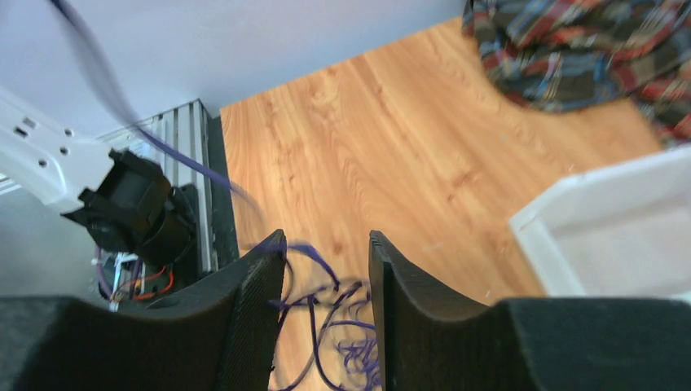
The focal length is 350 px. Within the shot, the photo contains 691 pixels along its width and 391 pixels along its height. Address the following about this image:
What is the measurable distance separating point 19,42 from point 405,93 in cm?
55.9

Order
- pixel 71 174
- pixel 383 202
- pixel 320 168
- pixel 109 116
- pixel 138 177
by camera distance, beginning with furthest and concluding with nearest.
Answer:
pixel 109 116, pixel 320 168, pixel 383 202, pixel 138 177, pixel 71 174

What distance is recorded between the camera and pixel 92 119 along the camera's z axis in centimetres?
61.0

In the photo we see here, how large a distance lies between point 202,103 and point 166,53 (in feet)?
0.346

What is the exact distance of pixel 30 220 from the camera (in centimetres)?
55.0

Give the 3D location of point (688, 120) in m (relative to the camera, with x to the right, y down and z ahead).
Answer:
(0.377, -0.080, 0.379)

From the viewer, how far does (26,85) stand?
0.537 meters

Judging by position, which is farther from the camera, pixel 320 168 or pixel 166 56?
pixel 166 56

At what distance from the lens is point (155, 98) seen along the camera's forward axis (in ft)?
2.020

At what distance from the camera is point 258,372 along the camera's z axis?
0.311 feet

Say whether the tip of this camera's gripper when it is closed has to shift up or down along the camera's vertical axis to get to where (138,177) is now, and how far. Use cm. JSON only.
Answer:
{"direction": "up", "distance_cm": 3.6}

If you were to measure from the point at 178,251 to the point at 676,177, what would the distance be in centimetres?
51.3

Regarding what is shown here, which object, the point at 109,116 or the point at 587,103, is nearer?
the point at 587,103

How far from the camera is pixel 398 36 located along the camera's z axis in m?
0.662

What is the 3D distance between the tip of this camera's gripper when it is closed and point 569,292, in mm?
241

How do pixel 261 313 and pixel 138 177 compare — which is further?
pixel 138 177

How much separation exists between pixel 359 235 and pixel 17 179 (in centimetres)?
31.8

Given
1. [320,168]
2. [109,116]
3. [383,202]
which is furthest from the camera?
[109,116]

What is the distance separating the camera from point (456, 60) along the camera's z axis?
1.792 ft

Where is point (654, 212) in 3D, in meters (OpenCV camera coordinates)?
(0.309, 0.018, 0.342)

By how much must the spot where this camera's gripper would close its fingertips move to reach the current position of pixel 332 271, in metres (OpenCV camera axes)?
(-0.004, 0.066, 0.234)

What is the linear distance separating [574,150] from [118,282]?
0.576 m

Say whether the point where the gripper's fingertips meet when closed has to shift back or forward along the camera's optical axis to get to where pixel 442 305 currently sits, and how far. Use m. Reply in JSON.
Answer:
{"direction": "back", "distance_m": 0.078}

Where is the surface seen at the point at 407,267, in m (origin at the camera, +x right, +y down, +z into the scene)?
(0.019, 0.022, 0.102)

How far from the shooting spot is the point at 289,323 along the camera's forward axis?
36.0cm

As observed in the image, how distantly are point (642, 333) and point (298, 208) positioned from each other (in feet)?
1.387

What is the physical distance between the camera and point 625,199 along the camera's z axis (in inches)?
12.97
